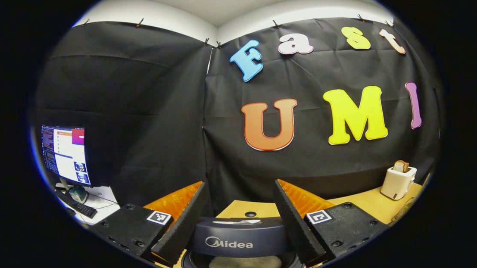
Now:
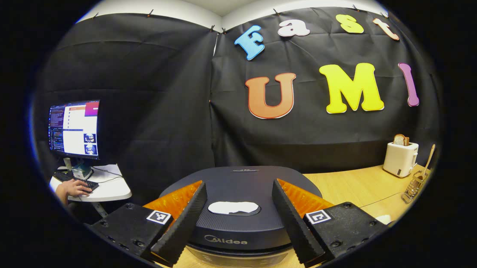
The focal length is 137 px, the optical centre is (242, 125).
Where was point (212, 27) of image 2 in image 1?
[206, 41]
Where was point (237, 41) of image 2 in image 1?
[232, 58]
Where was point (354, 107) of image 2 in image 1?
[357, 137]
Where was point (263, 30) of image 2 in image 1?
[261, 45]
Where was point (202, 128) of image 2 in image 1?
[195, 156]
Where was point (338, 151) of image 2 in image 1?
[338, 181]
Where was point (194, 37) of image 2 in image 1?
[186, 52]
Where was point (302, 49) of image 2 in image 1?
[304, 70]
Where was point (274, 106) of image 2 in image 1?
[273, 137]
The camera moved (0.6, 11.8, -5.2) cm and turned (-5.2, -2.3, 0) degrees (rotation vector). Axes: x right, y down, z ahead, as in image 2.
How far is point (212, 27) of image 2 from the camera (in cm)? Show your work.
In image 1: (206, 41)
Lens distortion: too large to triangulate
Depth by eye ≈ 89.9 cm
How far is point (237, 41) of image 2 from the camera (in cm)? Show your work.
In image 1: (232, 58)
Lens distortion: too large to triangulate
Depth by eye ≈ 86.9 cm
